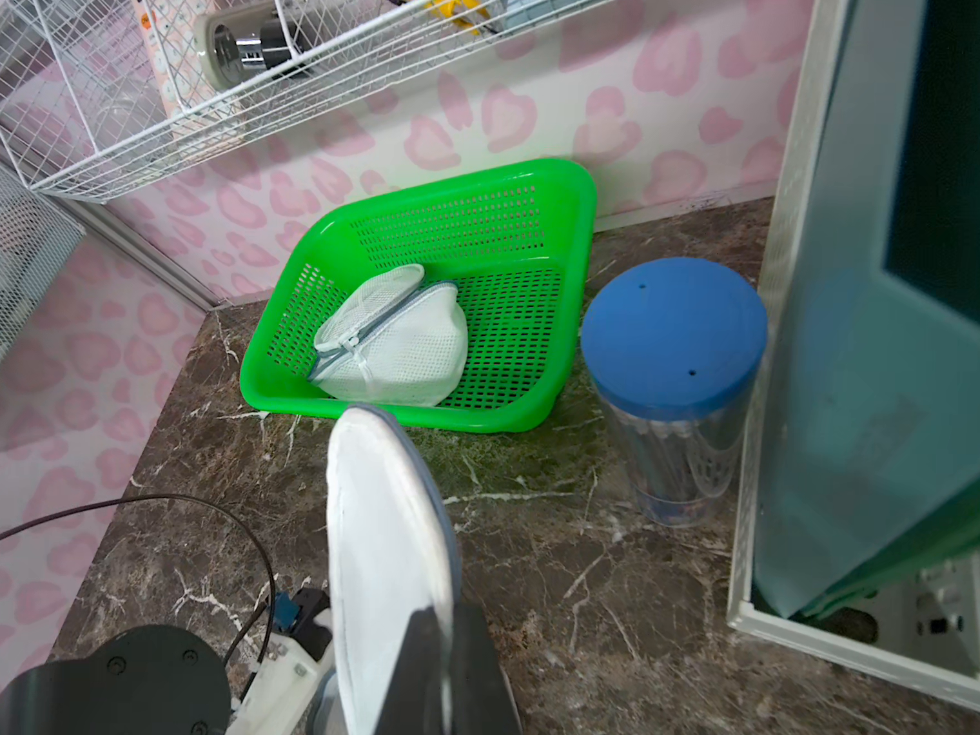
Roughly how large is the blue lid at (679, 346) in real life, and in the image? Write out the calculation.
Actual span ≈ 6.7 cm
Edges: (639, 265), (712, 411)
Span in the image = √((712 − 639)² + (411 − 265)²) = 163 px
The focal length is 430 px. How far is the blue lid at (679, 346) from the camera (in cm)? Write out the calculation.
Distance from the camera = focal length × actual span / span in the image = 430 × 6.7 / 163 = 17.7 cm
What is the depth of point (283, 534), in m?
0.493
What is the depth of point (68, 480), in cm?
65.4
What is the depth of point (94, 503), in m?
0.646
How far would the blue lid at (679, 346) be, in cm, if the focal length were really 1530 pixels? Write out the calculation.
Distance from the camera = focal length × actual span / span in the image = 1530 × 6.7 / 163 = 62.9 cm
